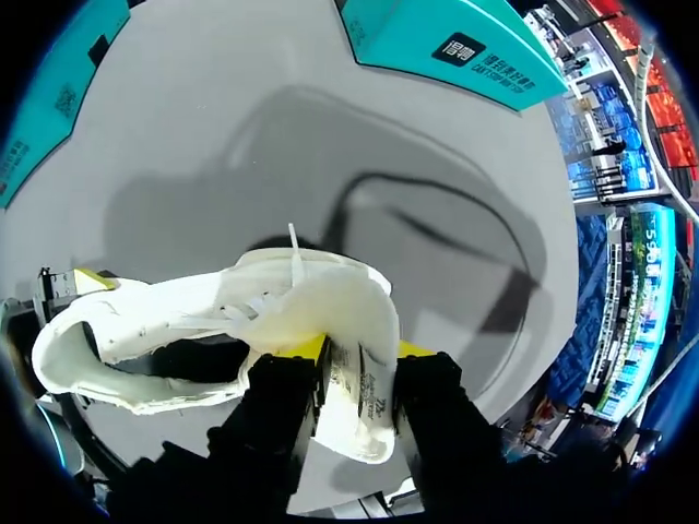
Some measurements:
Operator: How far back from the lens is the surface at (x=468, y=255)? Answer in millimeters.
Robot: Roughly 255 millimeters.
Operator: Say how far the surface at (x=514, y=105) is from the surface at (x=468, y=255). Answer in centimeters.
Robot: Somewhere around 34.0 centimeters.
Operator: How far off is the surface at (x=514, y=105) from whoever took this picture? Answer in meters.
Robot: It's about 0.301 meters away.
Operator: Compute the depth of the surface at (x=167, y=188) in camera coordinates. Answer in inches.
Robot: That's 5.9 inches.
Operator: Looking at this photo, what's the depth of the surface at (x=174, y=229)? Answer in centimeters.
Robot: The camera is 15.4 centimeters from the surface at (x=174, y=229).
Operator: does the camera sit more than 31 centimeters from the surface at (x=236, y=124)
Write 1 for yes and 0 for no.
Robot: 0
